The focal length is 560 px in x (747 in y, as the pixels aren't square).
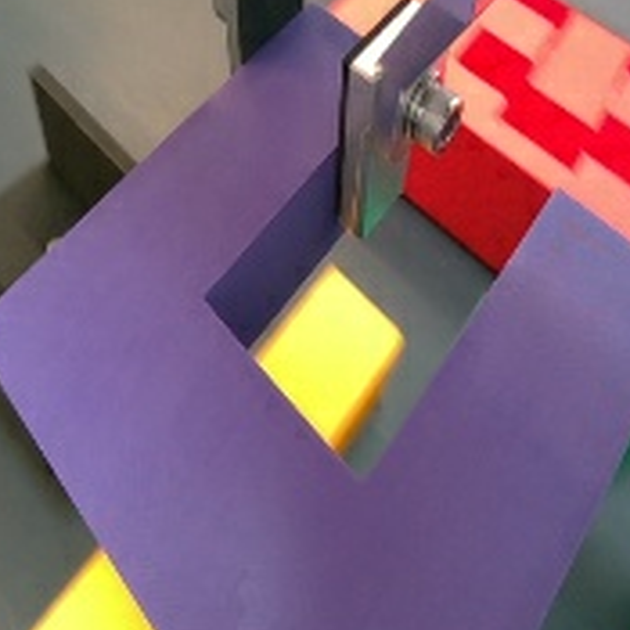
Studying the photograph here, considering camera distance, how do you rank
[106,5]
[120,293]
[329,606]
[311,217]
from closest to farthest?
1. [329,606]
2. [120,293]
3. [311,217]
4. [106,5]

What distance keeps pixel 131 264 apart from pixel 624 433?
10.2cm

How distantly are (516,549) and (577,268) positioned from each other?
49 mm

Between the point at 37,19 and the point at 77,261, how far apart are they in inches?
11.01

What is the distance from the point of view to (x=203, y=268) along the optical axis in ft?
0.398

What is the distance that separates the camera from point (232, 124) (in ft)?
0.455

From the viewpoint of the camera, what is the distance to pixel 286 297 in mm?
147

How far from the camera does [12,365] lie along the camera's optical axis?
0.111m

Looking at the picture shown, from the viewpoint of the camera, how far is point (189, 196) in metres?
0.129

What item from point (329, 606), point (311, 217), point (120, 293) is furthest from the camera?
point (311, 217)

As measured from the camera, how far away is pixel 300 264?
146 mm

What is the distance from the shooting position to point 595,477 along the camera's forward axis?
105mm

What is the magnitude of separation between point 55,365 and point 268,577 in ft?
0.174

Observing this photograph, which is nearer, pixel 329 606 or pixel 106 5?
pixel 329 606

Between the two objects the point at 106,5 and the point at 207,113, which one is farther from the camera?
the point at 106,5

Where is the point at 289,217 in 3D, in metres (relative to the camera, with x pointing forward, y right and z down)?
(0.131, -0.006, -0.017)

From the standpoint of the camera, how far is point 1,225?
0.850ft

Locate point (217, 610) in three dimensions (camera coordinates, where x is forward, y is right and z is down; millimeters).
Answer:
(95, -16, 37)

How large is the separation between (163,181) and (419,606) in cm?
8.7

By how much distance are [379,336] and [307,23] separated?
0.344 feet

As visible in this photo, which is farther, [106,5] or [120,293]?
[106,5]

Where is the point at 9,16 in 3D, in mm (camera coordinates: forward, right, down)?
(333, -193, -141)

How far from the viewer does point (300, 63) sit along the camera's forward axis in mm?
147
